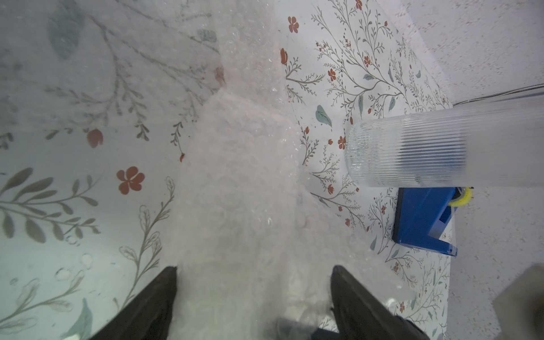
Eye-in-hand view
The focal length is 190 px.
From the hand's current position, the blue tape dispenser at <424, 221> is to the right.
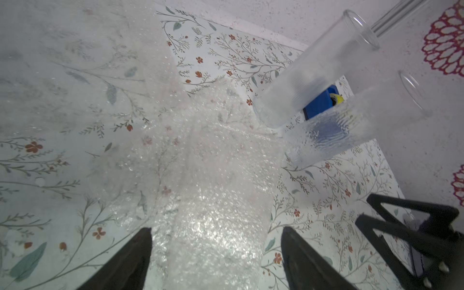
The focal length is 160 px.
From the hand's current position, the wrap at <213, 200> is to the left.
